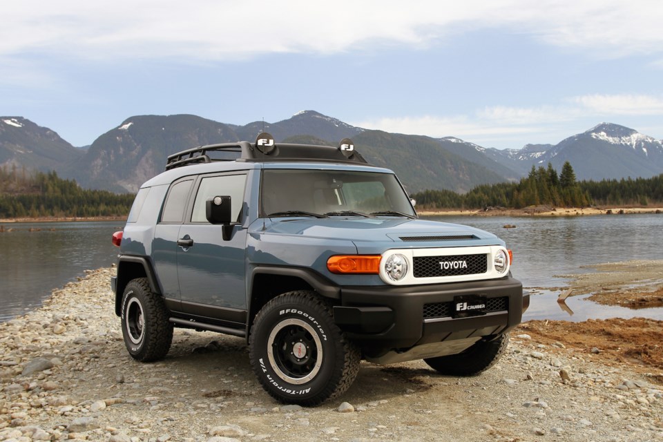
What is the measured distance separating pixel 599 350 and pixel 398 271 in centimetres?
572

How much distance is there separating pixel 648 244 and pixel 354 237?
1708 inches

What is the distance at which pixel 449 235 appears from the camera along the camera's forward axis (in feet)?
19.6

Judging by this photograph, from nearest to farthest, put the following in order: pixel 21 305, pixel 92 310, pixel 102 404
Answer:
pixel 102 404 → pixel 92 310 → pixel 21 305

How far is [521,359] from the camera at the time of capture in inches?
333

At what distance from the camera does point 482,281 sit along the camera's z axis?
19.8 feet

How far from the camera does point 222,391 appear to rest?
6789 millimetres

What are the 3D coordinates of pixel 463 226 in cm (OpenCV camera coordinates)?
(131, 6, 641)

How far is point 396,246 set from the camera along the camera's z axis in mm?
5516

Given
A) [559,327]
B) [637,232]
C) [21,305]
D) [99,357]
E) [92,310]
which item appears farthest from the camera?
[637,232]

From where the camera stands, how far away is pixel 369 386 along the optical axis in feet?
22.5

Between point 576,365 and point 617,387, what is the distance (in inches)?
53.5

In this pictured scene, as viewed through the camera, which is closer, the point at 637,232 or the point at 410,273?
the point at 410,273

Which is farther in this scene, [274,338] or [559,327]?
[559,327]

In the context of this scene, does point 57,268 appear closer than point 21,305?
No

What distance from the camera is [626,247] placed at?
41.2m

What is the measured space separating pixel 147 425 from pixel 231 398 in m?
1.07

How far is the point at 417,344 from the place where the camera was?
5633 millimetres

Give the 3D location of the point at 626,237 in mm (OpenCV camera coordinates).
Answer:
(23967, 1374, 52125)

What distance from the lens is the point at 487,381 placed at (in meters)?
7.15

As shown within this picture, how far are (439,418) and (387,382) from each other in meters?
1.37

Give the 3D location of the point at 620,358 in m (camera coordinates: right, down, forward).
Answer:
(4.17, 1.99, 9.27)

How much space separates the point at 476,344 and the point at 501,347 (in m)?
0.30
